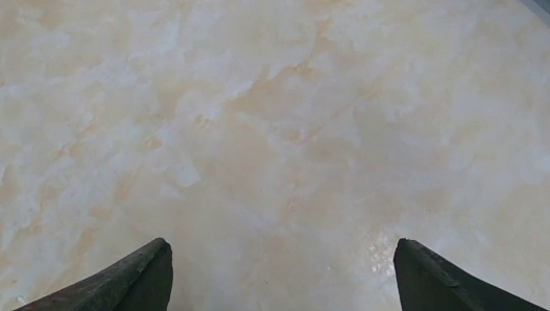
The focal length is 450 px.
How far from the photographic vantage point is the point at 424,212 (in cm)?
22.6

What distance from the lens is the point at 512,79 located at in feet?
0.801

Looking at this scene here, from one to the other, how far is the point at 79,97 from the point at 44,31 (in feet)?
0.168

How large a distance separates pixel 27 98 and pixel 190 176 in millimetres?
110

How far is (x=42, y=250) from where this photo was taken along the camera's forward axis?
241 millimetres

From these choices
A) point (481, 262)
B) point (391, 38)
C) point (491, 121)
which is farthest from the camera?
point (391, 38)

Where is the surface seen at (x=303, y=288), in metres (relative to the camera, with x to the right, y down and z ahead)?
(0.014, 0.066, 0.220)

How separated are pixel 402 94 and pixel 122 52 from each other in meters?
0.162

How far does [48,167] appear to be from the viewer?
254 millimetres

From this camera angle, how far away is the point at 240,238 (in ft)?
0.759

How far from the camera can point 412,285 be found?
12.3 cm

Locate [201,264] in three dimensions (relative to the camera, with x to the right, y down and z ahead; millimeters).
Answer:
(-37, 56, 229)

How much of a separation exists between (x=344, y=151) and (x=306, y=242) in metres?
0.052

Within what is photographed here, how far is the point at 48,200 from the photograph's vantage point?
24.9 cm

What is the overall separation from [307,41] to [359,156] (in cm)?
7.5

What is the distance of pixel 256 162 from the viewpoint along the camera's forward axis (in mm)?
243

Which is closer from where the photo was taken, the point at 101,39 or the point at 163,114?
the point at 163,114

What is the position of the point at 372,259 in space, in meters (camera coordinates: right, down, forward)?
(0.049, 0.052, 0.221)

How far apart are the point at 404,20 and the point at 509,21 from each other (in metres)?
0.060

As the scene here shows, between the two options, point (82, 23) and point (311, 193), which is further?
point (82, 23)

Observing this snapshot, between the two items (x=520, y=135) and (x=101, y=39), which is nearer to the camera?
(x=520, y=135)

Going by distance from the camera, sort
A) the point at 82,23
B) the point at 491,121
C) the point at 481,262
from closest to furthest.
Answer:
the point at 481,262
the point at 491,121
the point at 82,23

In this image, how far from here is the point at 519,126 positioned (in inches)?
9.28
